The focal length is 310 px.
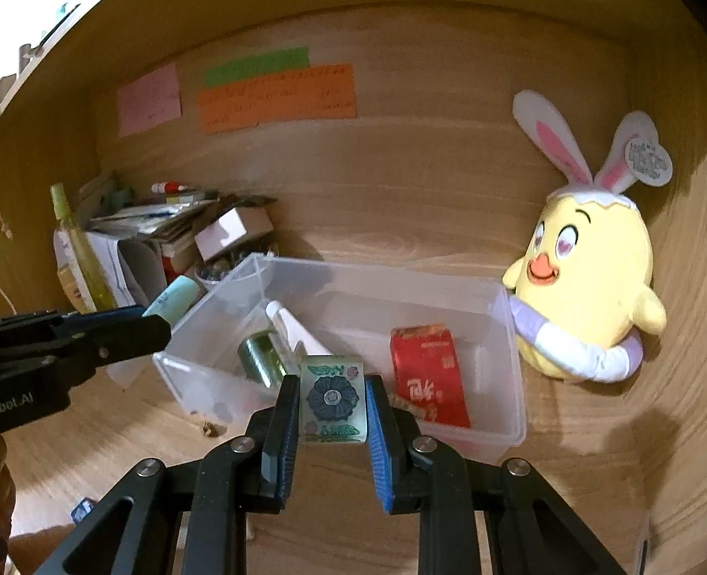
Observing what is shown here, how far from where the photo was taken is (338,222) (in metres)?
0.378

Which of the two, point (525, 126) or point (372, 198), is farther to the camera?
point (372, 198)

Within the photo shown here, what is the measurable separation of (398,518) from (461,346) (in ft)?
0.608

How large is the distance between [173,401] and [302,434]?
0.708 feet

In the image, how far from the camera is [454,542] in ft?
0.139

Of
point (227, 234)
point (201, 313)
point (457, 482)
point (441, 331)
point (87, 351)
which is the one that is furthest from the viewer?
point (227, 234)

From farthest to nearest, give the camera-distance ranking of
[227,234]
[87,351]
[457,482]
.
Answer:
[227,234] → [87,351] → [457,482]

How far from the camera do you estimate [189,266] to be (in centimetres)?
35.6

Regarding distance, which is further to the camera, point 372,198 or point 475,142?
point 372,198

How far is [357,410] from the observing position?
10.9cm

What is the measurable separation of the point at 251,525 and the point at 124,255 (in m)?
0.297

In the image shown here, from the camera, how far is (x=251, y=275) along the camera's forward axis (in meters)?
0.317

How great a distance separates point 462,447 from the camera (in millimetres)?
150

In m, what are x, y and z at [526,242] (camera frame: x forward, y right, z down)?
(0.327, 0.206, -0.056)

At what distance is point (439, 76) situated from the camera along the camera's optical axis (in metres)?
0.260

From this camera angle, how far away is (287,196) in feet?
1.224

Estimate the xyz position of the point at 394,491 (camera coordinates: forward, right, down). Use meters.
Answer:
(0.064, 0.011, 0.049)

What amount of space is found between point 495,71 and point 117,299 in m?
0.525

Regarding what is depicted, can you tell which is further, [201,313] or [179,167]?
[179,167]

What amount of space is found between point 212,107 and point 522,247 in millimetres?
421

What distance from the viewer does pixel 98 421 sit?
213mm

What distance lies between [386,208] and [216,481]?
335mm

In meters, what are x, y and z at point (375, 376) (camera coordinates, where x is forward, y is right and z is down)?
(0.117, 0.009, 0.034)
